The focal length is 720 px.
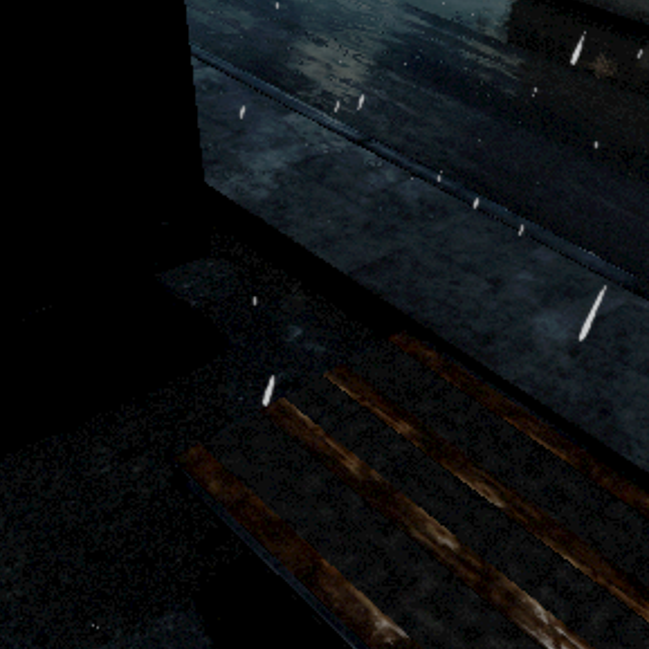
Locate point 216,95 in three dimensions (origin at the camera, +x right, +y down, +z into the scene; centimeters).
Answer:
(-160, -370, 1250)

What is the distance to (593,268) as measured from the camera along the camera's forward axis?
866 centimetres

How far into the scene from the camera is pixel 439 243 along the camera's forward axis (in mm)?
9077

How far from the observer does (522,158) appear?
1181 cm

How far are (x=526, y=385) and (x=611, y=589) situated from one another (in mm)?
3264

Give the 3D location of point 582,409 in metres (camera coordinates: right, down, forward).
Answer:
(2.55, 0.84, 6.69)

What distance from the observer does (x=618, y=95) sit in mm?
14510

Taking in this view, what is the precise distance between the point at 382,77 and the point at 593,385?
936cm

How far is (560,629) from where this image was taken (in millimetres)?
3702

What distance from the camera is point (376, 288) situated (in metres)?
8.27

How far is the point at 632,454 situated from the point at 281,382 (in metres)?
3.62

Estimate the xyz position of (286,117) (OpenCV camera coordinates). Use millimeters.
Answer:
(-483, -3257, 11937)

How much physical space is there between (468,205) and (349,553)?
22.1ft

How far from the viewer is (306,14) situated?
56.8 feet

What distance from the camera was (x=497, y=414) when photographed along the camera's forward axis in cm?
503

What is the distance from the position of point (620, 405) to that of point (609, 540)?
2887 mm

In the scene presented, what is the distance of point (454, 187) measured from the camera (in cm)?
1025
